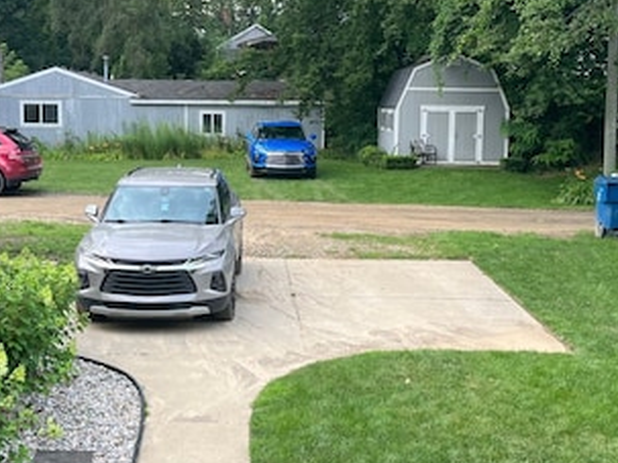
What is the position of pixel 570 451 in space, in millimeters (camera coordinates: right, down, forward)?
(1745, 1472, 5967)

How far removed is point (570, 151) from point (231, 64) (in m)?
13.3

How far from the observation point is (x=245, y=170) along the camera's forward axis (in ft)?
85.4

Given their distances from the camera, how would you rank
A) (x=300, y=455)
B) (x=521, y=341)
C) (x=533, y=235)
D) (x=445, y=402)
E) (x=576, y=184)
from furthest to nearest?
(x=576, y=184), (x=533, y=235), (x=521, y=341), (x=445, y=402), (x=300, y=455)

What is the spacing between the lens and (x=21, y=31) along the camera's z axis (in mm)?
47681

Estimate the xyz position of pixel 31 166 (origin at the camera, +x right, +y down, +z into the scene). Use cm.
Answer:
(-623, -147, 1911)

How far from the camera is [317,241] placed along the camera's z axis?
14.4m

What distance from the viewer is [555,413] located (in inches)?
264

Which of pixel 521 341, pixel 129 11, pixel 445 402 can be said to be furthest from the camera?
pixel 129 11

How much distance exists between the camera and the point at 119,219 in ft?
31.5

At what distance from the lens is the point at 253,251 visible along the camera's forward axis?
13272mm

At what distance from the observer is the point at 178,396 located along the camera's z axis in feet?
22.9

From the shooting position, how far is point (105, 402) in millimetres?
6773

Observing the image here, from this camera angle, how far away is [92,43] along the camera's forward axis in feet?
137

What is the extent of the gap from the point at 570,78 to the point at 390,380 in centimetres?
1973

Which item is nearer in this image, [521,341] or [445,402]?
[445,402]

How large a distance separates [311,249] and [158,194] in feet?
13.6

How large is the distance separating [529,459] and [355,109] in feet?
84.6

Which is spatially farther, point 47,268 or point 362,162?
point 362,162

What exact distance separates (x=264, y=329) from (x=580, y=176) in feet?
54.6

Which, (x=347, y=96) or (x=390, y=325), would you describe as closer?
(x=390, y=325)

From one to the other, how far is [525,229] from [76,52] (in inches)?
1296

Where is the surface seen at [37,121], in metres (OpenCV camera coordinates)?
(-9.99, -4.06, 31.30)
